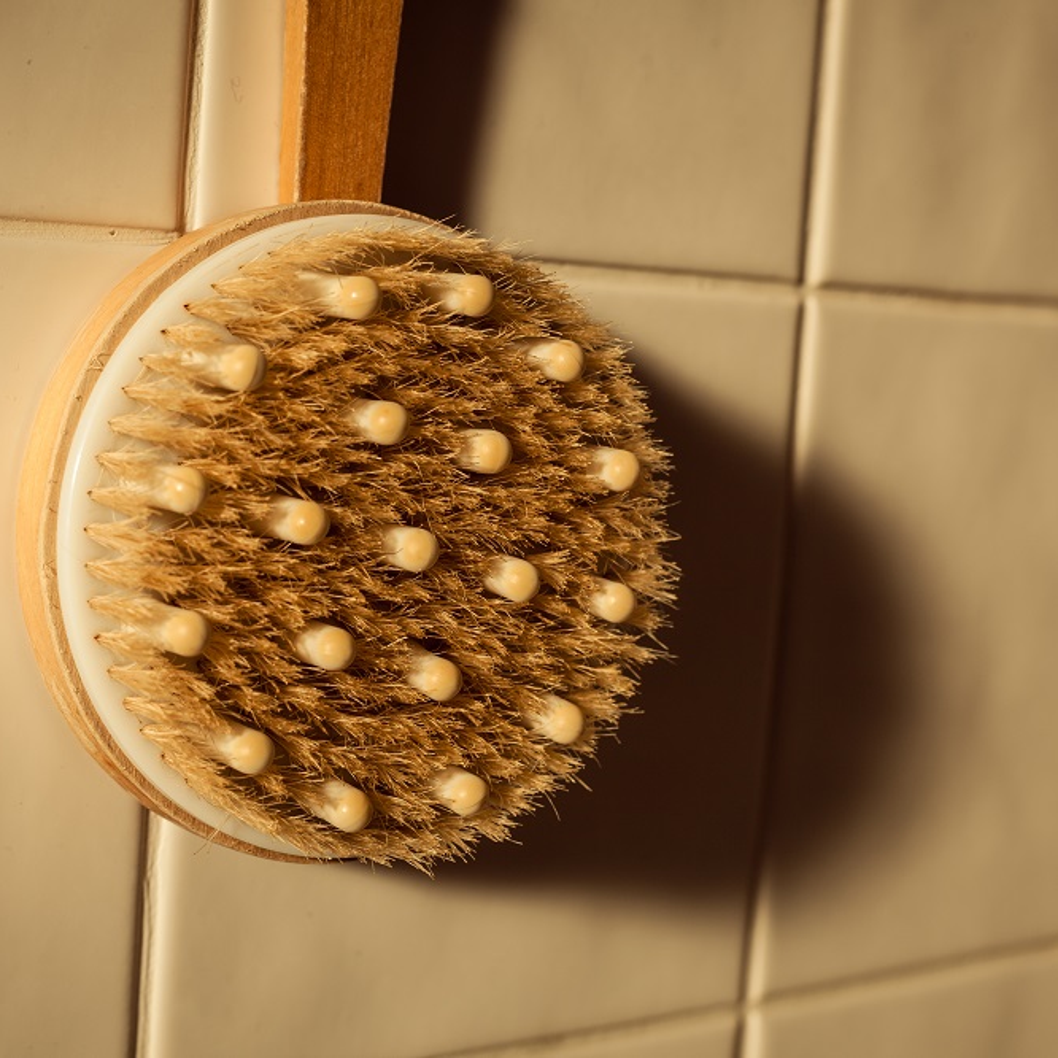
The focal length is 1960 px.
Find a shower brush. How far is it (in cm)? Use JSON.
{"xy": [343, 536], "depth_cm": 25.0}
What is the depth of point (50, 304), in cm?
27.1
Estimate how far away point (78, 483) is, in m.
0.25
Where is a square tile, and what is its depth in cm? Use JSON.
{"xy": [977, 631], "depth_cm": 34.8}
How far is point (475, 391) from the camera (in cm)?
25.4
